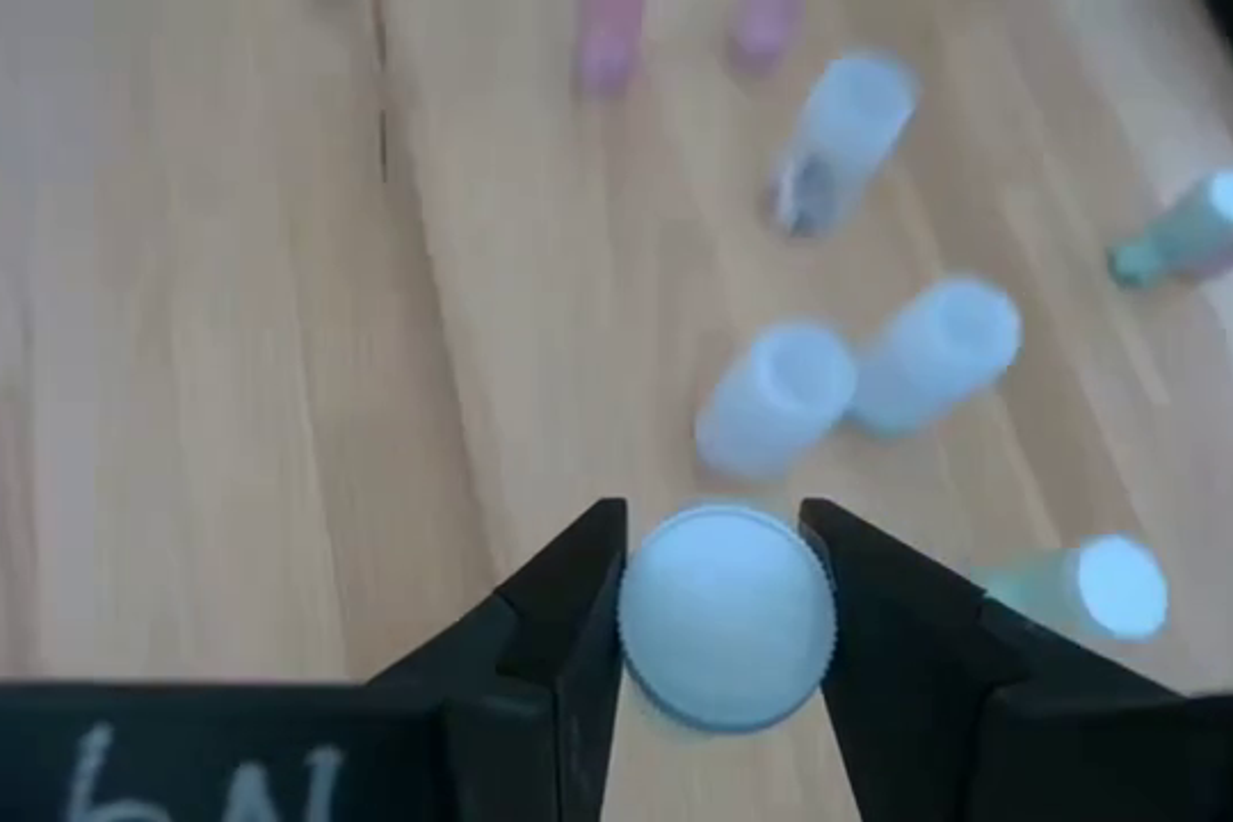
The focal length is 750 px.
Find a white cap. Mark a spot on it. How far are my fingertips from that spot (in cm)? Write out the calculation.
Where the fingertips would meet: at (710, 536), depth ~ 10.9 cm
White cap: at (724, 613), depth ~ 8.8 cm
Ahead = object depth - fingertip depth = 8.8 - 10.9 = -2.1 cm
Right of the fingertips ~ 0.0 cm
Down from the fingertips ~ 0.5 cm
Distance = sqrt(ahead**2 + right**2 + down**2) = sqrt((-2.1)**2 + 0.0**2 + 0.5**2) = 2.2 cm
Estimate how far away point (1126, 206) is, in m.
0.380
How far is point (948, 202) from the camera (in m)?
0.362
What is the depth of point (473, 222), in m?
0.270
